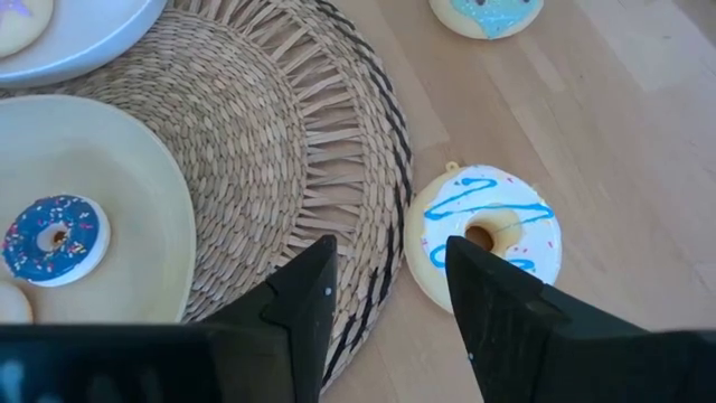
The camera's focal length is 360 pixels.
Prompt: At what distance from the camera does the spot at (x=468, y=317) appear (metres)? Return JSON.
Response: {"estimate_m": 0.090}

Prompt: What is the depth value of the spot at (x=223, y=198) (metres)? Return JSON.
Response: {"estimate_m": 0.221}

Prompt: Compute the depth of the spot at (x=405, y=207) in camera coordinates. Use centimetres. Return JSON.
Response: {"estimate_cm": 21.9}

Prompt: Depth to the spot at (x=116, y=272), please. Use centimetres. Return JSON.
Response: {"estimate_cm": 20.2}

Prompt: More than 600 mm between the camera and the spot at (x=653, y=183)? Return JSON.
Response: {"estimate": false}

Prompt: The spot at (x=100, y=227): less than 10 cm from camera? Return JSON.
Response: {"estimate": false}

